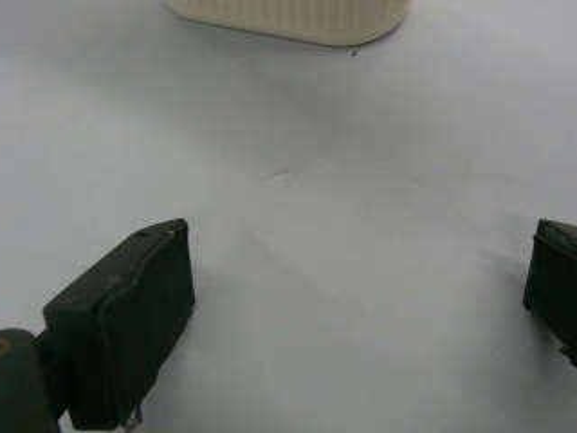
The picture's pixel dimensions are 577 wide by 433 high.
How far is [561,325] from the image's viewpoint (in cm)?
7.2

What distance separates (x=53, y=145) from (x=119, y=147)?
21 millimetres

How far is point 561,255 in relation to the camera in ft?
0.232

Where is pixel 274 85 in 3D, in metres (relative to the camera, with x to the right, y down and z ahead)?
(-0.004, -0.044, 0.133)

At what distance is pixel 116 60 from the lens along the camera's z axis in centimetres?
14.4

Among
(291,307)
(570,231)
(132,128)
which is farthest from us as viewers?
(132,128)

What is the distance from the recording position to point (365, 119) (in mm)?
124

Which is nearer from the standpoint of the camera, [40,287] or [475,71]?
[40,287]

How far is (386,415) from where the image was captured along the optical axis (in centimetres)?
8.6

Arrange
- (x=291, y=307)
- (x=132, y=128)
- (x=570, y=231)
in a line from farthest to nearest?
(x=132, y=128), (x=291, y=307), (x=570, y=231)

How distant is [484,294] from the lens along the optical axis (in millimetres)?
96

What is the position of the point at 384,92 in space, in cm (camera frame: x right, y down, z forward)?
(3.2, -4.1, 12.8)

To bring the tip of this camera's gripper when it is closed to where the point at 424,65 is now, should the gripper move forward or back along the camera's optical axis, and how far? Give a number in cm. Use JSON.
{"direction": "forward", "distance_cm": 2.1}

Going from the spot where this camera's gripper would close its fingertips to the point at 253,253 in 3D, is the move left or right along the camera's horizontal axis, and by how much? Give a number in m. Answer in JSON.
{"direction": "left", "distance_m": 0.028}

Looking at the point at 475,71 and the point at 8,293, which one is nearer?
the point at 8,293

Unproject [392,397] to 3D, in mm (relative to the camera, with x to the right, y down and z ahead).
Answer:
(24, 41, 88)

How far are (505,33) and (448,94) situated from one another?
4.0 centimetres

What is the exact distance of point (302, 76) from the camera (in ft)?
0.440

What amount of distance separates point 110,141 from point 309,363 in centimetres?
9.1

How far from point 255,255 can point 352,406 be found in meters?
0.044

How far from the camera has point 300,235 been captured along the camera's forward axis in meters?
0.108

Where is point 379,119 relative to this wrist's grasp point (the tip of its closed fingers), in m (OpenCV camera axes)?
(0.010, -0.037, 0.012)

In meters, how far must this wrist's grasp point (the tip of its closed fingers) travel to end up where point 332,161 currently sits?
0.025

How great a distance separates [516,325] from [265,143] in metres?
0.086

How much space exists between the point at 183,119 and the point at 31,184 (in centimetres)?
4.8

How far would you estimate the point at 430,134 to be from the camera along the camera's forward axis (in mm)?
119
